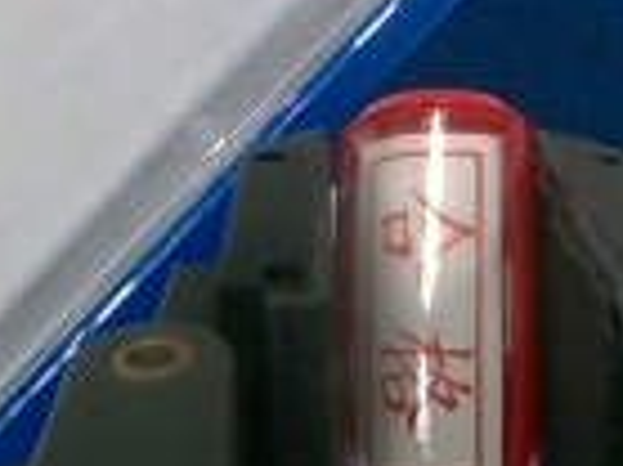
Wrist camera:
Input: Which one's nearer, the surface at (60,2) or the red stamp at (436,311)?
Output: red stamp at (436,311)
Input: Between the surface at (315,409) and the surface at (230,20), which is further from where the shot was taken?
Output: surface at (230,20)
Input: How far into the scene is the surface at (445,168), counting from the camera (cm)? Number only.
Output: 10.4
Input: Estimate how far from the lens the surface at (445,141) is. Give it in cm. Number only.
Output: 10.5
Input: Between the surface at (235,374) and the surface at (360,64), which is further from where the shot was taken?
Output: surface at (360,64)
